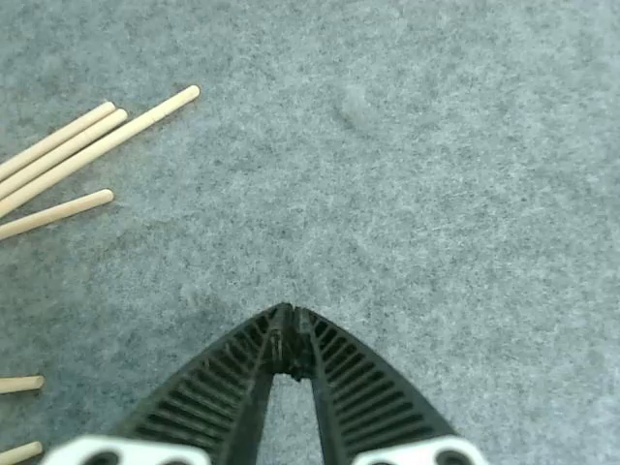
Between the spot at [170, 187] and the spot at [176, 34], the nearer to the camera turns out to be the spot at [170, 187].
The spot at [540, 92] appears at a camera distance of 19.8 centimeters.
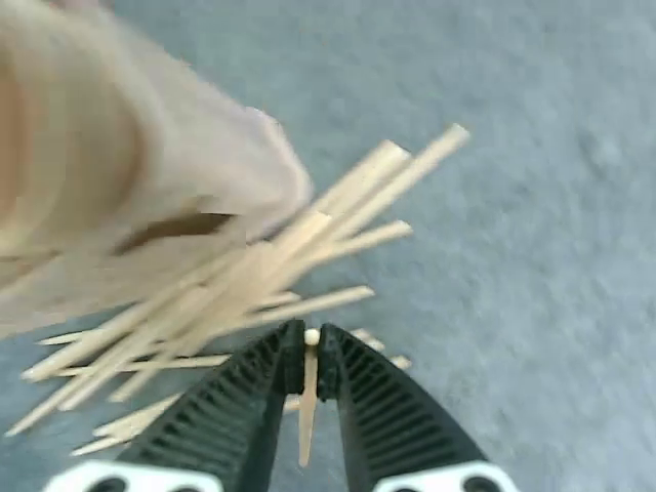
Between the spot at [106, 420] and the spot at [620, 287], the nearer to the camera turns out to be the spot at [620, 287].
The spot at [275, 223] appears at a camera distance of 28.9 centimeters.
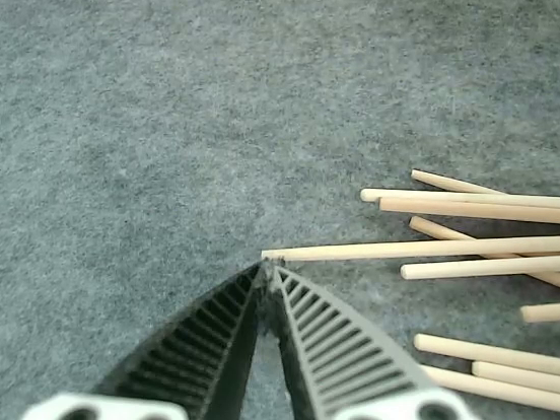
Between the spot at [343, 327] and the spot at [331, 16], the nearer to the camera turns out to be the spot at [343, 327].
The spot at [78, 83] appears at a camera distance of 25.6 centimeters.
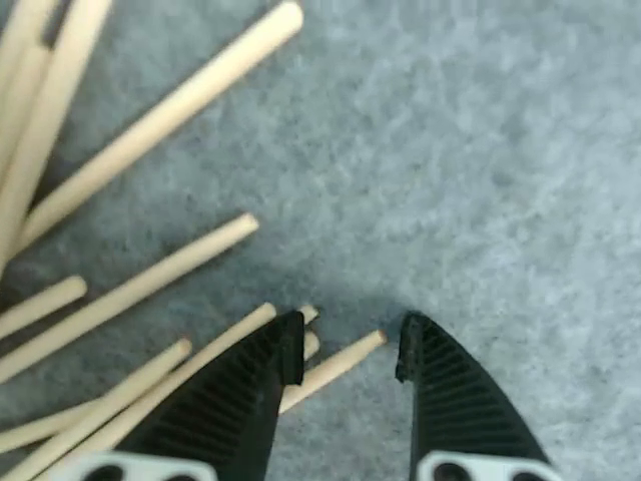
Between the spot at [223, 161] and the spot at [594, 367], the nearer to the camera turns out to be the spot at [223, 161].
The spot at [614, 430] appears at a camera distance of 13.4 centimeters.
